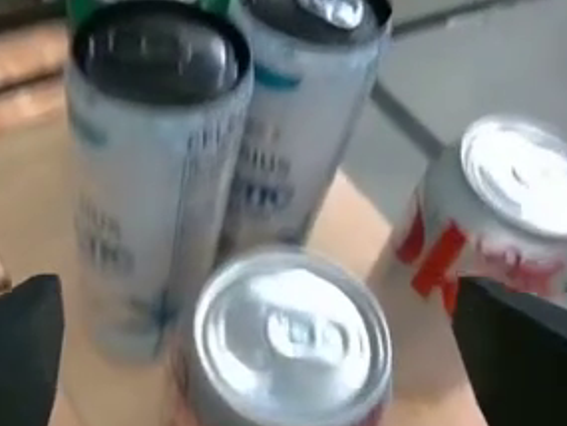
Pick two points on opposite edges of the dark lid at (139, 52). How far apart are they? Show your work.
Physical span ~ 5.2 cm
Endpoints: (72, 52), (249, 52)
Span in the image = 249 - 72 = 177 px
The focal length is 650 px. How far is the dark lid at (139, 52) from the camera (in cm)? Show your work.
Depth = focal length * physical span / span in the image = 650 * 5.2 / 177 = 19.1 cm
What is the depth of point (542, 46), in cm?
222.2
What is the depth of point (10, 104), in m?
0.591
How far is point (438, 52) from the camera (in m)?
2.133
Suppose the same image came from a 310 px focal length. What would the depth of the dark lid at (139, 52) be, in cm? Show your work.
Depth = focal length * physical span / span in the image = 310 * 5.2 / 177 = 9.1 cm
